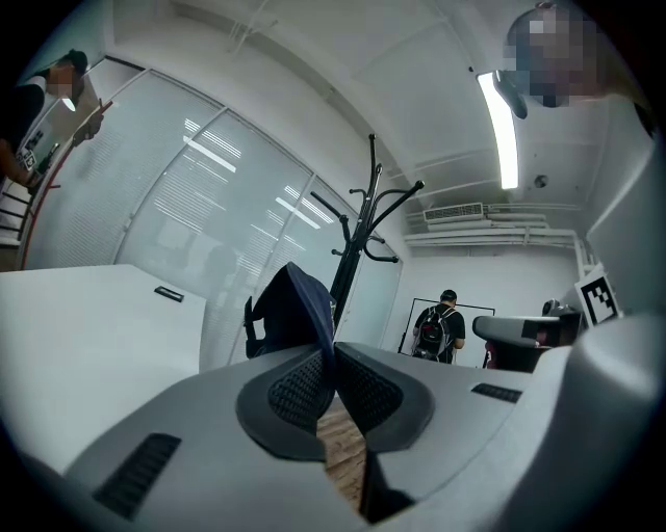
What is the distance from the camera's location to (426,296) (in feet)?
7.176

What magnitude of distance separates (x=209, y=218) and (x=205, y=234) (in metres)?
0.113

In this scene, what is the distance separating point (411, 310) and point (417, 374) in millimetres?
2586

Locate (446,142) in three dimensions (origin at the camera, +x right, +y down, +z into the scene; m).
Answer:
(1.448, -1.523, 1.356)

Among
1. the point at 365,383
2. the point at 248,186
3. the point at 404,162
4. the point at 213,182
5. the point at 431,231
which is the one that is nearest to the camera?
the point at 365,383

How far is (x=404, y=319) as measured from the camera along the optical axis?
227.0 centimetres

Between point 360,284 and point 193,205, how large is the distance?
1809 mm

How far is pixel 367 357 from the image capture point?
3.24 inches

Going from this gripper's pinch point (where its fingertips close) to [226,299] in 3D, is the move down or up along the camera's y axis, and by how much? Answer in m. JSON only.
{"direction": "down", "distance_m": 0.189}

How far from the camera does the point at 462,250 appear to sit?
2.050m

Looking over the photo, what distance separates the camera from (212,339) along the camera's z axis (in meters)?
0.924

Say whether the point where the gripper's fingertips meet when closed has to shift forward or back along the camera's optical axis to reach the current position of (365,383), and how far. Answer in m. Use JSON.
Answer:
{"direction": "back", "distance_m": 0.036}

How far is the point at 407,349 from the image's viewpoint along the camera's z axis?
202.7 centimetres

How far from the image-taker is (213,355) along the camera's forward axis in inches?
36.11

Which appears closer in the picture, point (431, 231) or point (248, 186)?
point (248, 186)

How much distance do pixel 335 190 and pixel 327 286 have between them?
1.030 metres

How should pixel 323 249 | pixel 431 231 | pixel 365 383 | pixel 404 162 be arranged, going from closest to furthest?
1. pixel 365 383
2. pixel 323 249
3. pixel 404 162
4. pixel 431 231

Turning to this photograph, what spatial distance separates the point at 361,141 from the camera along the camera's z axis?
1.861 metres

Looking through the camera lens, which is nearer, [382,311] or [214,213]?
[214,213]

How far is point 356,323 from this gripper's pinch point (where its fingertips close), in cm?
192.1

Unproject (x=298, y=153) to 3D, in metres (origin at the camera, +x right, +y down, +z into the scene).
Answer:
(-0.297, -1.085, 1.297)

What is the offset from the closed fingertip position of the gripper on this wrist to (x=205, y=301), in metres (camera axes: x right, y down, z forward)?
(-0.812, 0.180, 0.742)

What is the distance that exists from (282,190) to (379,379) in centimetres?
144.6

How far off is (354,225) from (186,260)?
165.1 cm

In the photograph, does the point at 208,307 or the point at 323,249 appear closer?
the point at 208,307

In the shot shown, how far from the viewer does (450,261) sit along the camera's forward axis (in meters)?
2.141

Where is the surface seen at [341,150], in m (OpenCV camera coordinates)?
(0.152, -1.403, 1.634)
